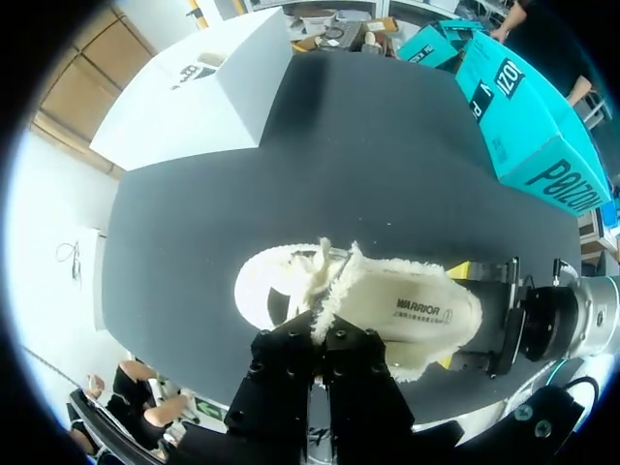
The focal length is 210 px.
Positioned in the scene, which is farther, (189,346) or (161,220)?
(161,220)

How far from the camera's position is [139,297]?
240 millimetres

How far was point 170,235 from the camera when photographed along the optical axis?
0.922 feet

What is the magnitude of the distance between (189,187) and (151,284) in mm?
178

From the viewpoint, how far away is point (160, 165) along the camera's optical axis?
340 millimetres

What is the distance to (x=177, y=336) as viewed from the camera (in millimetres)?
220

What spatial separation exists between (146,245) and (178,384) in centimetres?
23.4

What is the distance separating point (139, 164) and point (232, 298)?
1.307 ft

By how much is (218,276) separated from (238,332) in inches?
3.14

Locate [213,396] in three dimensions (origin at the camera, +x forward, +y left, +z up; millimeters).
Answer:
(187, 127, -217)

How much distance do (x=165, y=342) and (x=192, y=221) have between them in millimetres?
196

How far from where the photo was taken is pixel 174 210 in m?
0.30

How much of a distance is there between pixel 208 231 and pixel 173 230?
7.2 cm

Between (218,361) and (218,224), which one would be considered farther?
(218,224)

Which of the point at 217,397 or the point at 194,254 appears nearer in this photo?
the point at 217,397

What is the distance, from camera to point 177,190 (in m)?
0.31

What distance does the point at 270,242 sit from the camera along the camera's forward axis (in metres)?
0.27

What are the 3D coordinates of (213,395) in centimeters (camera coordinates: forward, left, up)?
(18.7, 12.7, -21.6)

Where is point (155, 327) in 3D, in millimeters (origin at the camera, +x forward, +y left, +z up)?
(222, 234, -143)

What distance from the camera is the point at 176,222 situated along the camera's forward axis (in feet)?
0.95

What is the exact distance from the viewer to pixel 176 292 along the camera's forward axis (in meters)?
0.24
